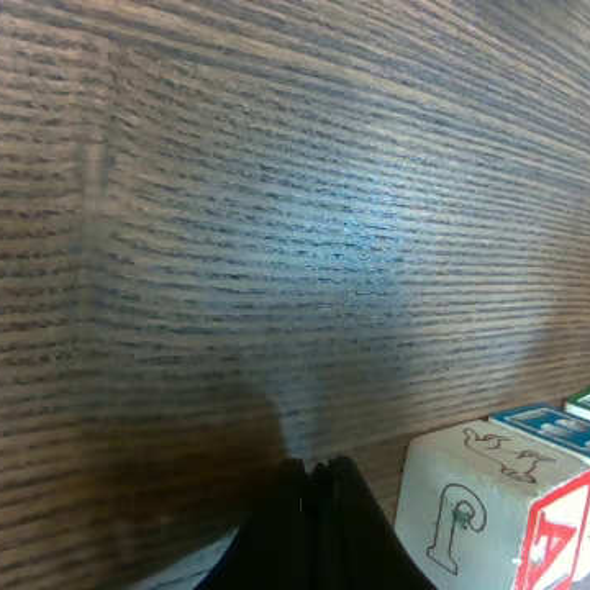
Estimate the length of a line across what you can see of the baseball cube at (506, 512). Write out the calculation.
Physical span ≈ 4.2 cm
Opposite edges: (400, 492), (583, 527)
Span in pixels = √((583 - 400)² + (527 - 492)²) = 186 px
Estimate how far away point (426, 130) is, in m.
0.108
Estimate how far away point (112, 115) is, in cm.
6.9
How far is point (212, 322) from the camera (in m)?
0.085
